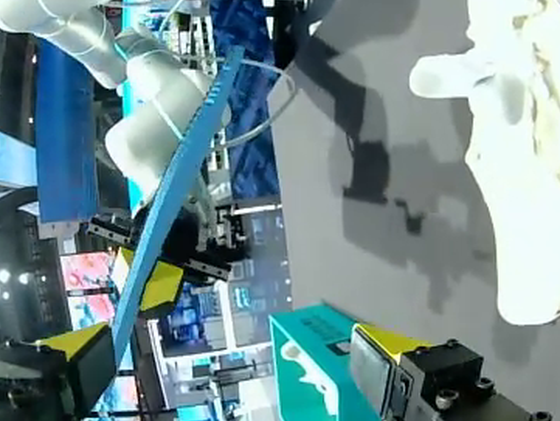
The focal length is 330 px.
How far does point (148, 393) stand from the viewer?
5.517m

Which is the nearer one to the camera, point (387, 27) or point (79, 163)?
point (387, 27)

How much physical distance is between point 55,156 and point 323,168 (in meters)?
2.231

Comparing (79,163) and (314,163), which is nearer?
(314,163)

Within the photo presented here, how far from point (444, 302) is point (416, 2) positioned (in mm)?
386

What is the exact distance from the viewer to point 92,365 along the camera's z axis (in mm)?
74

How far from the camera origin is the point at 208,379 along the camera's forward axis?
5820 mm

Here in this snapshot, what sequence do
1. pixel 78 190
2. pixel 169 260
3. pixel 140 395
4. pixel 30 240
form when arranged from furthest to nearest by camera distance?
pixel 140 395 > pixel 30 240 > pixel 78 190 > pixel 169 260

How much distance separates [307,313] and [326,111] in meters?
0.445

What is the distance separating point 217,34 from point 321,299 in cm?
229.0

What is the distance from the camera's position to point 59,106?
6.701 ft

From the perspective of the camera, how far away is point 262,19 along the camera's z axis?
2.424m

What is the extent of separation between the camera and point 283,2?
8.565ft

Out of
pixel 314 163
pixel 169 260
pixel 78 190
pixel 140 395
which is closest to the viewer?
pixel 169 260

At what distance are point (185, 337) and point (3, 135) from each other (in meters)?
4.858

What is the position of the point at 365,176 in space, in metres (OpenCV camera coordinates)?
(0.146, -0.058, 0.545)

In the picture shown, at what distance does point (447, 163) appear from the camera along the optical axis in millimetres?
356

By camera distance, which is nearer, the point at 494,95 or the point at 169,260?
the point at 494,95

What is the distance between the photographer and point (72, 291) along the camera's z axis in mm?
5213

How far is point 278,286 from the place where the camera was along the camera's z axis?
447.1 cm

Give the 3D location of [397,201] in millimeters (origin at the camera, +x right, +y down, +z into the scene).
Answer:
(176, -14, 467)

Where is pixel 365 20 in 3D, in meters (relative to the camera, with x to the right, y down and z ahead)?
(0.142, -0.298, 0.448)

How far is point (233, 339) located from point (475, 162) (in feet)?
20.737
